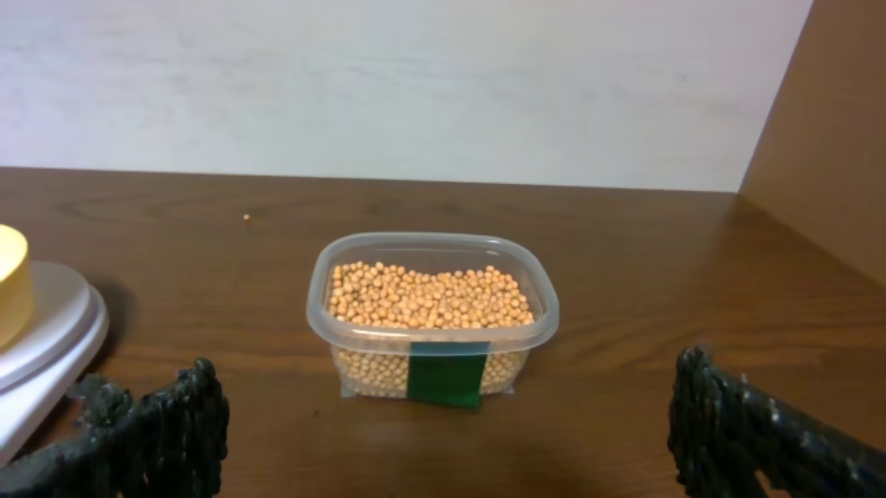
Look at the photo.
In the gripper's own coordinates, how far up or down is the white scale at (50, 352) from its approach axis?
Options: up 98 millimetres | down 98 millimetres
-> down 98 millimetres
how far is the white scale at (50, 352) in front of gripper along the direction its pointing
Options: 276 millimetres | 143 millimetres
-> 143 millimetres
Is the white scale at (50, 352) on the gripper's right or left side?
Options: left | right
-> left
